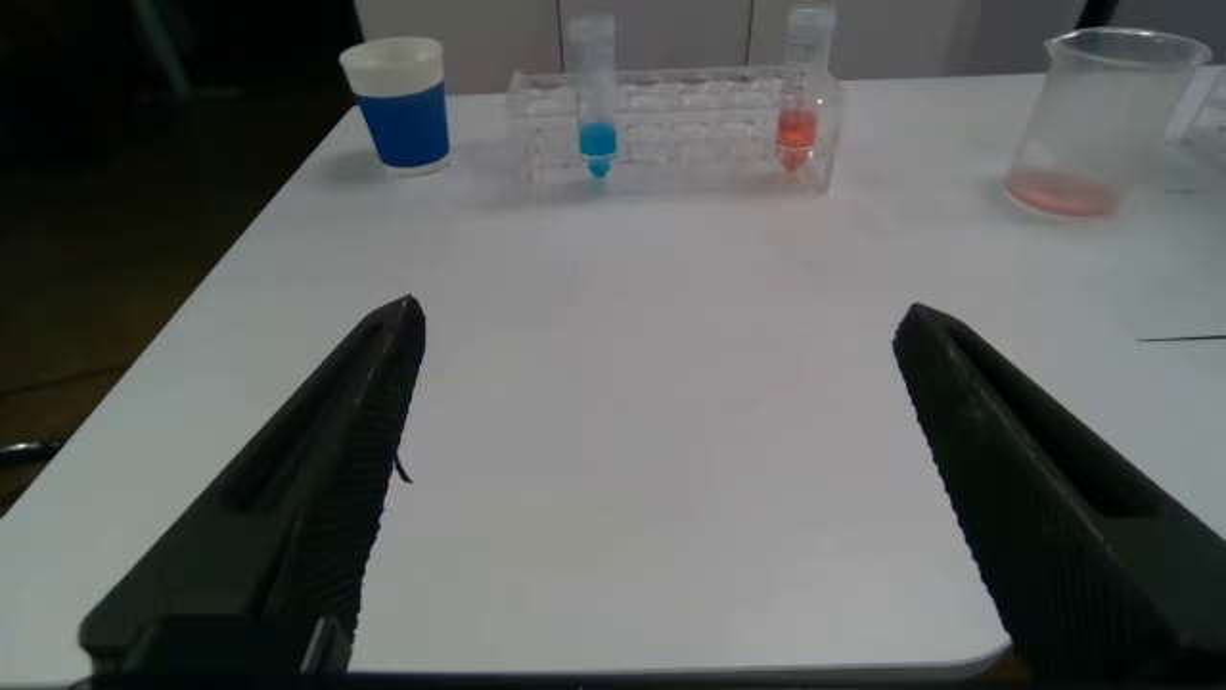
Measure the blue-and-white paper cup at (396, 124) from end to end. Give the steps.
True size ≈ 10.6 cm
Opposite edges: (389, 39), (400, 173)
Size in the image = √((400 - 389)² + (173 - 39)²) = 134 px
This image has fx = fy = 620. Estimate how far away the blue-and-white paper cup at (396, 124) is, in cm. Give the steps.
Distance = focal length · true size / size in the image = 620 · 10.6 / 134 = 49.0 cm
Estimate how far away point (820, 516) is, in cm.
25.8
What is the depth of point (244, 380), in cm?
33.5
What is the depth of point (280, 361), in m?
0.35
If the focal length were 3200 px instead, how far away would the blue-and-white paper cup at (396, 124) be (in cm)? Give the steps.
Distance = focal length · true size / size in the image = 3200 · 10.6 / 134 = 253.1 cm
